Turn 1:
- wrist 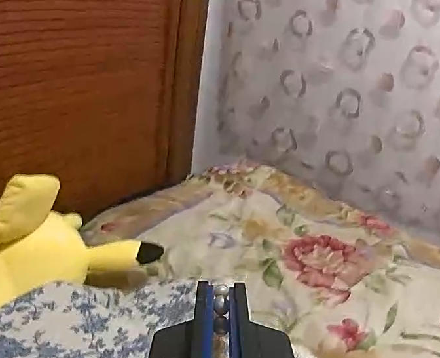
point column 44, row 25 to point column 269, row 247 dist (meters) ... 0.853
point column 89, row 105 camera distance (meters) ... 1.080
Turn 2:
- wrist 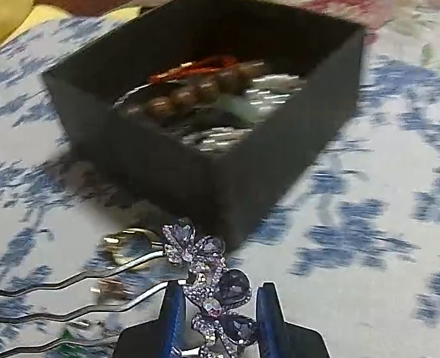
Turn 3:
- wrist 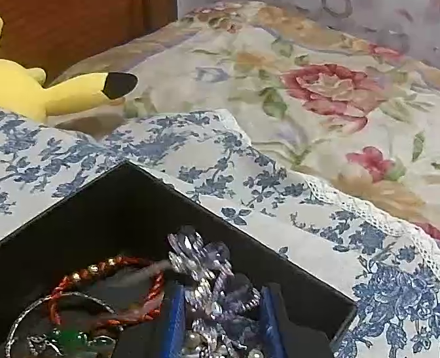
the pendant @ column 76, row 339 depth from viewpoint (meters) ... 0.163
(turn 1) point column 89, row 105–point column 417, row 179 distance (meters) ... 1.585
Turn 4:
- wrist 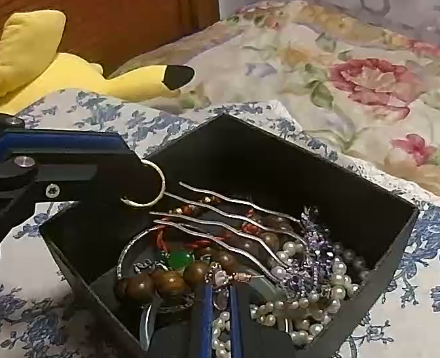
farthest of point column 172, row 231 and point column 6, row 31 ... point column 6, row 31
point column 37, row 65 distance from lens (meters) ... 0.600
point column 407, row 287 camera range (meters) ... 0.200
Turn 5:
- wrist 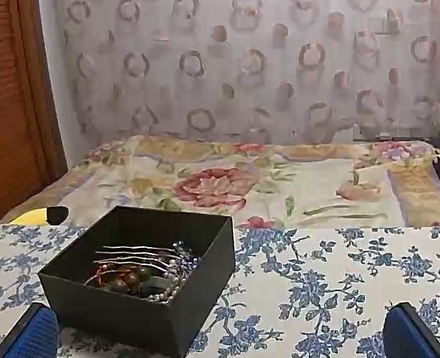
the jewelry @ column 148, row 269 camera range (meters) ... 0.343
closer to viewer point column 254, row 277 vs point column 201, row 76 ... point column 254, row 277
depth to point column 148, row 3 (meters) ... 2.053
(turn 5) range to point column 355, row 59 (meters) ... 1.989
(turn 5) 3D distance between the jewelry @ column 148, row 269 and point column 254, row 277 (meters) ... 0.099
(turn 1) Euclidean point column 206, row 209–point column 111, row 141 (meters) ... 0.359
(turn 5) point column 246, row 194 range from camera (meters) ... 1.185
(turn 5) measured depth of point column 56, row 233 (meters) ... 0.483
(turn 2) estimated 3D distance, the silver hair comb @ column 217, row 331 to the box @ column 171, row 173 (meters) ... 0.068
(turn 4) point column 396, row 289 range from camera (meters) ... 0.199
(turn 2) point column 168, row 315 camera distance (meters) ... 0.101
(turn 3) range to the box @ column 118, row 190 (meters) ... 0.195
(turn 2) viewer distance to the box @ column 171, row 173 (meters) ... 0.162
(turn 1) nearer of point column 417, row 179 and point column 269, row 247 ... point column 269, row 247
